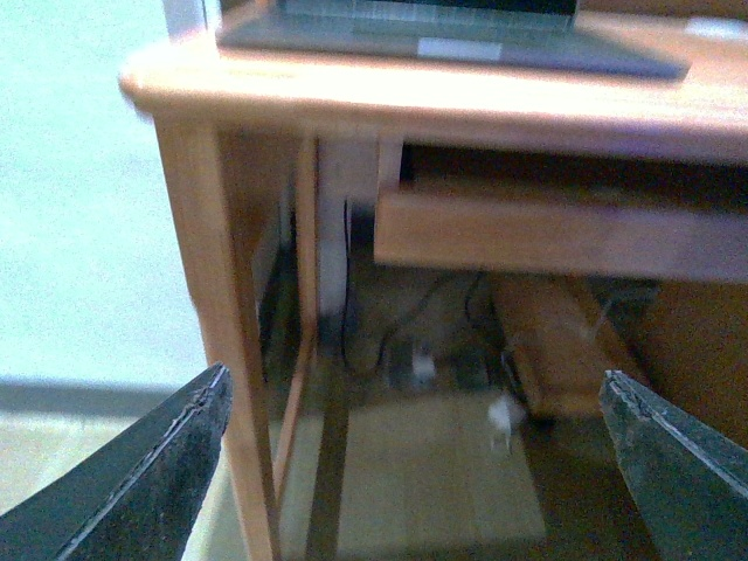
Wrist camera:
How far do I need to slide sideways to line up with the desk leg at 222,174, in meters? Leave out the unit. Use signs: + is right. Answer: -0.10
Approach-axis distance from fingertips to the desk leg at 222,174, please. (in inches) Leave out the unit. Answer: 8
